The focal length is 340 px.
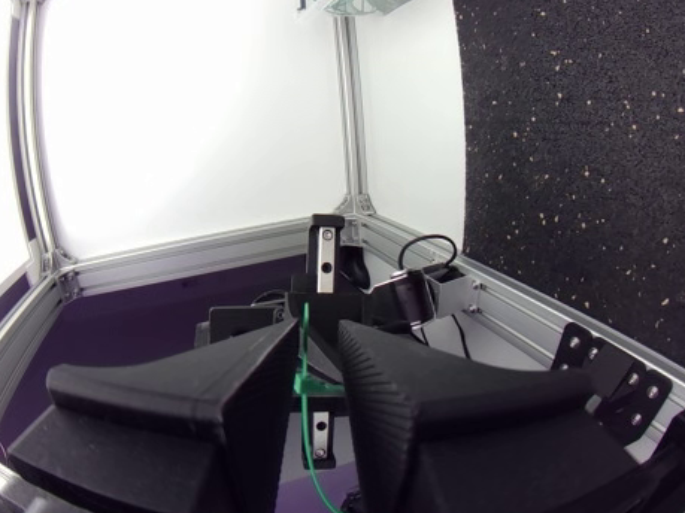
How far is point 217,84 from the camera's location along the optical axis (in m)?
0.63

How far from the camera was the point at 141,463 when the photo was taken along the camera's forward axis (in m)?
0.03

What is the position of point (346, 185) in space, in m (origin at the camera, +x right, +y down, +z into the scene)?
(0.012, -0.173, 0.819)

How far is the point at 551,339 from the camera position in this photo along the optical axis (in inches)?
13.88

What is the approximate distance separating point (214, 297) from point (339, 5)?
2.69 meters

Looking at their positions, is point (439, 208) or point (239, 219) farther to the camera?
point (239, 219)

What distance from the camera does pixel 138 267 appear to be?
63.8cm

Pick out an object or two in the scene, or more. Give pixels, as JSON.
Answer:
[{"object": "tie", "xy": [305, 389]}]

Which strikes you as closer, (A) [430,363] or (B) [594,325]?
(A) [430,363]

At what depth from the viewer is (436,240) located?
0.59 m

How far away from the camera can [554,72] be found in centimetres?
28.3

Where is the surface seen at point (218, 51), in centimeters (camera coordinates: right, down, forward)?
(-26.5, -44.5, 60.5)

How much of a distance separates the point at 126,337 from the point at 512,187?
2.71m

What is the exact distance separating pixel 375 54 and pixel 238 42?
304 mm

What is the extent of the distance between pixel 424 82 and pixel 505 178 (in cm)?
23.1

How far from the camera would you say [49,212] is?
545 mm

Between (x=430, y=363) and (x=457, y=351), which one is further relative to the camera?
(x=457, y=351)

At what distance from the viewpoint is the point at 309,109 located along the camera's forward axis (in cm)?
72.7
